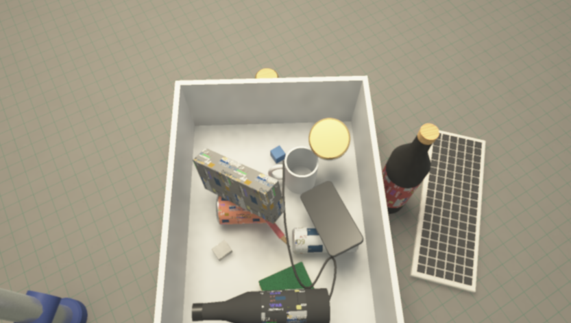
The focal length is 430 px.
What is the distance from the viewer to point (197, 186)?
0.963 m

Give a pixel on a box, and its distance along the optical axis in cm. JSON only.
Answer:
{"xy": [240, 184], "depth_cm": 77.8}

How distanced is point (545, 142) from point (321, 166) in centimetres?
54.4

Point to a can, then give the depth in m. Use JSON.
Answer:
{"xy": [329, 139], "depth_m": 0.859}

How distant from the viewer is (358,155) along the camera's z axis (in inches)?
38.04

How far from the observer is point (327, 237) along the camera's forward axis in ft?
2.701

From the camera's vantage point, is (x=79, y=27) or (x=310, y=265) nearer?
(x=310, y=265)

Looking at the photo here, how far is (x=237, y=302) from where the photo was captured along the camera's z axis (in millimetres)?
717

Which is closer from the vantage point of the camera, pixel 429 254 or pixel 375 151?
pixel 375 151

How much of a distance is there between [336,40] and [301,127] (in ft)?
0.946

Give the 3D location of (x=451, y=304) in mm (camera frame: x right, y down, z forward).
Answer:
(335, 288, 861)

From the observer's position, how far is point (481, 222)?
3.071 feet

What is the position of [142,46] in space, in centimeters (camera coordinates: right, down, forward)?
(-38.2, -30.7, 113.8)

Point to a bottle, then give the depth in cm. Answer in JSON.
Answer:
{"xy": [408, 168], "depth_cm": 75.9}

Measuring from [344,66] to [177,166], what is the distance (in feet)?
1.733

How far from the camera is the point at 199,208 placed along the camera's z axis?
0.940 m

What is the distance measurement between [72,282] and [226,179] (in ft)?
1.299

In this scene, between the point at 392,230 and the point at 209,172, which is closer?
the point at 209,172

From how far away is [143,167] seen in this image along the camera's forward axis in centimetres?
98.5

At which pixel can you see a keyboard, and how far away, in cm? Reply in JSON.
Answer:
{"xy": [450, 213], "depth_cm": 92.9}

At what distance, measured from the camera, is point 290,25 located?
1.174 m
